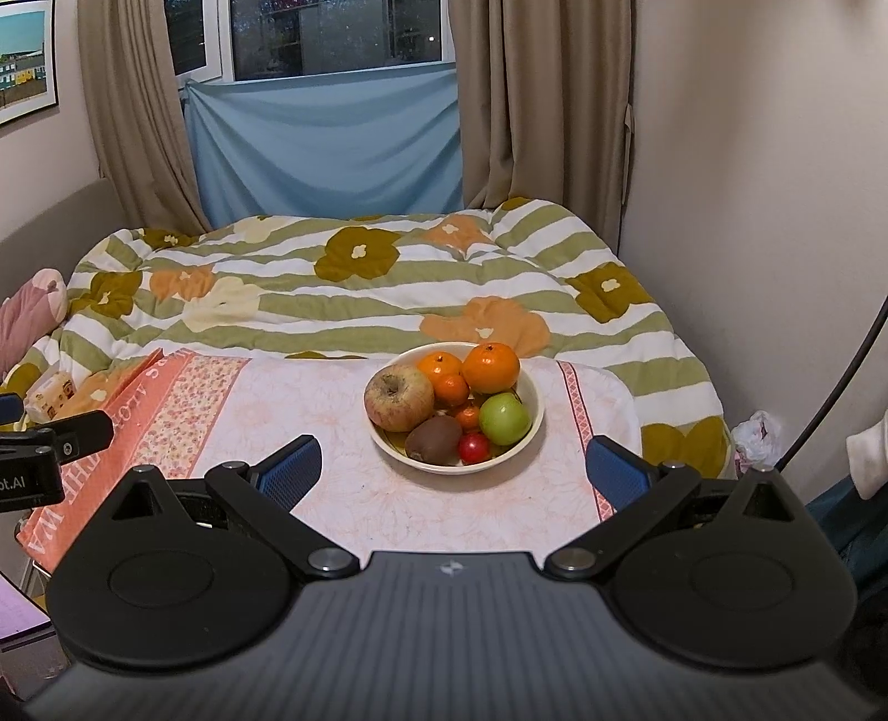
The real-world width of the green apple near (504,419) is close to 4.7 cm.
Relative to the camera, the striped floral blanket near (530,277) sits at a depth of 101.7 cm.
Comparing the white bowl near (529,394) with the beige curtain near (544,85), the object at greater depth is the beige curtain.
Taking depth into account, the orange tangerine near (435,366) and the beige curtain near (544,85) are 115.2 cm apart.
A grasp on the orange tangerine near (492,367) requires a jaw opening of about 6.0 cm.
